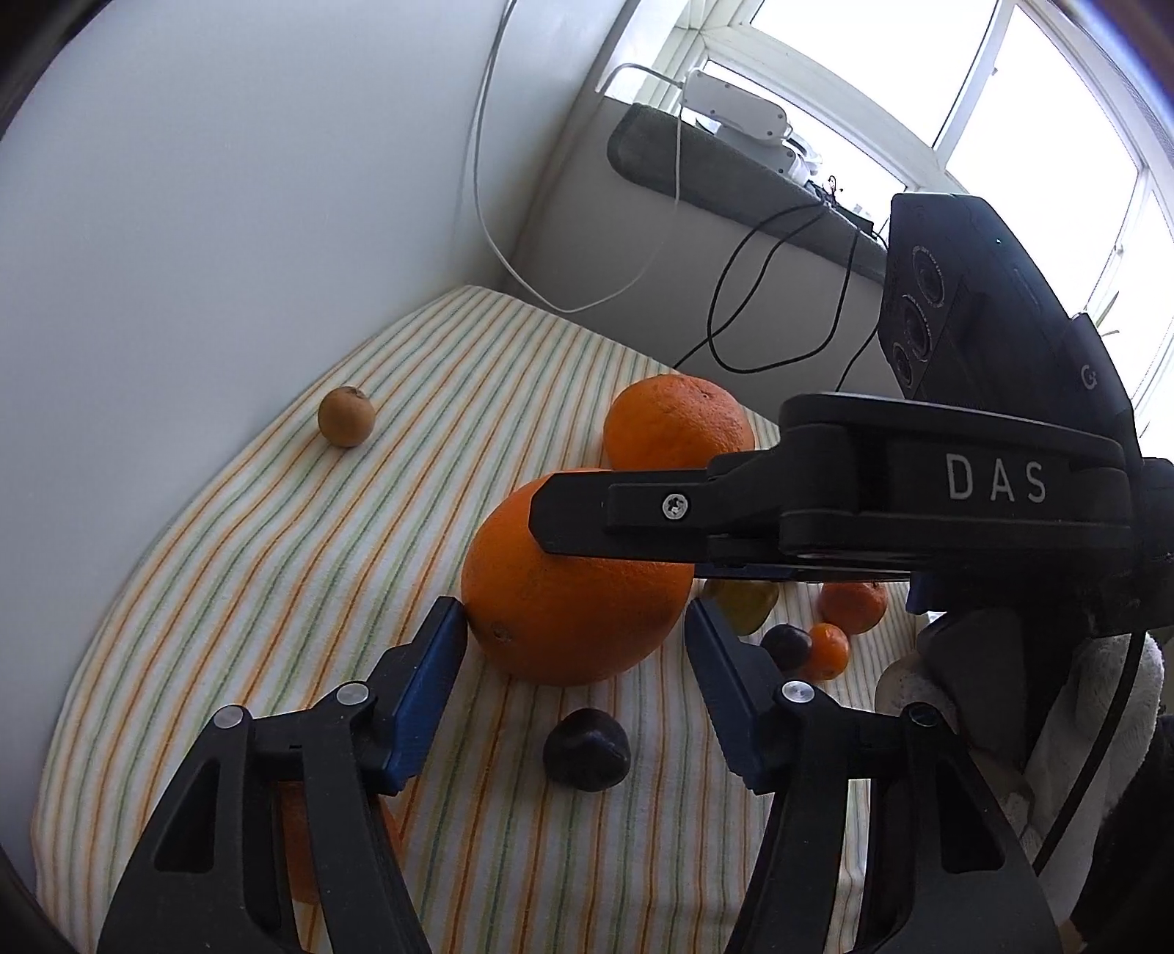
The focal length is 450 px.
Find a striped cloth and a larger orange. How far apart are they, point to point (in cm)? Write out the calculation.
Striped cloth: pixel (293, 587), depth: about 12.1 cm
Larger orange: pixel (679, 422), depth: about 19.0 cm
Difference in the image plane: about 14.8 cm
Depth difference = 19.0 - 12.1 = 6.9 cm
Straight-line distance = sqrt(difference in the image plane^2 + depth difference^2) = sqrt(14.8^2 + 6.9^2) = 16.3 cm
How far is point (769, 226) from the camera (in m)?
0.359
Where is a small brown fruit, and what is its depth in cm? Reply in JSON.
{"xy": [346, 416], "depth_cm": 16.0}
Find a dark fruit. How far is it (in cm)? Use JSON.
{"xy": [587, 748], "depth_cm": 10.6}
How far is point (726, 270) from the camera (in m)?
0.390
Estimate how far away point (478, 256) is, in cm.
33.1
